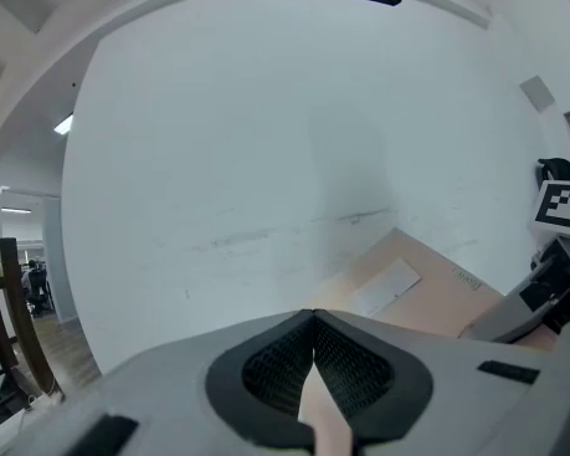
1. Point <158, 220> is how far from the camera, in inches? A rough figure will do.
18
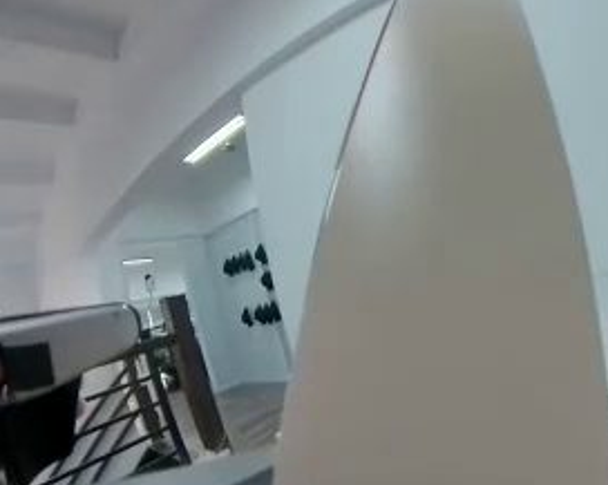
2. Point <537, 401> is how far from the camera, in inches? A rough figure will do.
2
